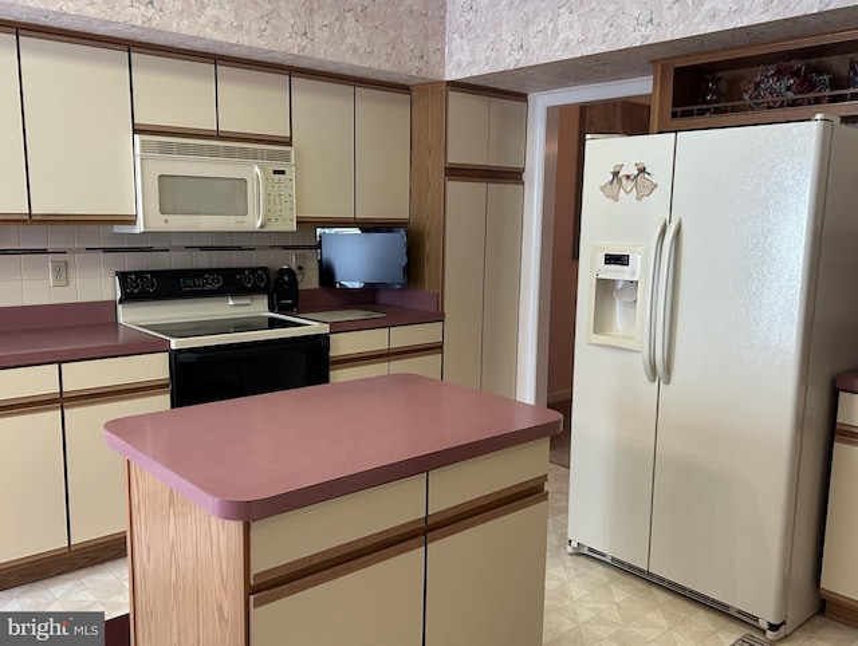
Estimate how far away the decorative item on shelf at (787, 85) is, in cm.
291.2
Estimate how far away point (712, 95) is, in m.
3.207
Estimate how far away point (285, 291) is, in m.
3.854
